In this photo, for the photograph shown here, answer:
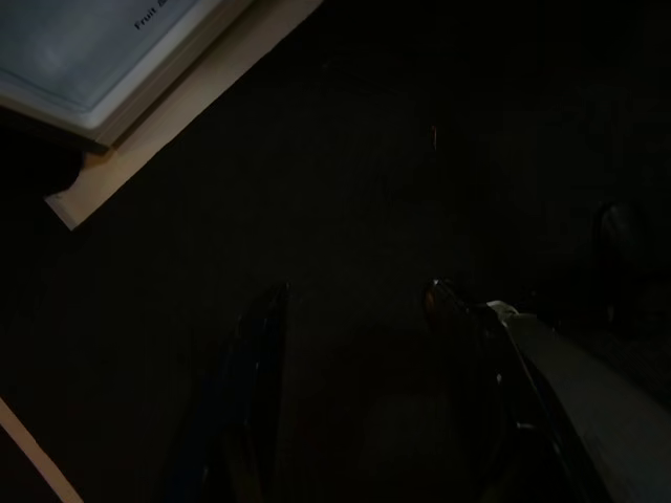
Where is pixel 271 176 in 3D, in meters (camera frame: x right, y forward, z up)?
(-0.097, 0.605, 0.105)

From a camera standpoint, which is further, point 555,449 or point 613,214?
point 613,214

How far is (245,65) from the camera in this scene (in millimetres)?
590

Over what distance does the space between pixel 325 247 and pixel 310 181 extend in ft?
0.312

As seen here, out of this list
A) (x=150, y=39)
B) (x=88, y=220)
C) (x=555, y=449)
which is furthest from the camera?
(x=88, y=220)

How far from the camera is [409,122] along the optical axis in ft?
1.921

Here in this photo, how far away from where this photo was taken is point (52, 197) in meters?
0.626

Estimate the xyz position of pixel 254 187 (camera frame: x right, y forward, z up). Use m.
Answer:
(-0.121, 0.607, 0.090)

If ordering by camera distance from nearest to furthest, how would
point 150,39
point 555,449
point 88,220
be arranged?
point 555,449 < point 150,39 < point 88,220

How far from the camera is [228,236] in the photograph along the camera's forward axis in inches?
24.13

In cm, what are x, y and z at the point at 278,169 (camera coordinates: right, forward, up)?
(-8.6, 60.3, 11.5)

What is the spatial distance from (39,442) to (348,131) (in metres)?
0.647

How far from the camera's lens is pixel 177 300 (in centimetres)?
61.9

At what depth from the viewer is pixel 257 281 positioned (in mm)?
613

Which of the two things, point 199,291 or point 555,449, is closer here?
point 555,449

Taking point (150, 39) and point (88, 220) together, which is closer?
point (150, 39)

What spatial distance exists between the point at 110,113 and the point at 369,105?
0.336 metres

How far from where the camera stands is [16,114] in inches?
16.65

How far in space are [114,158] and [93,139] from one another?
0.227ft

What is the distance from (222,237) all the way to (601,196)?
0.527 metres

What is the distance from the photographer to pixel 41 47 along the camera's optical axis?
0.437m

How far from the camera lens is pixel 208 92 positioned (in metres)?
0.595

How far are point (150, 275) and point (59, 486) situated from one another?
345 mm
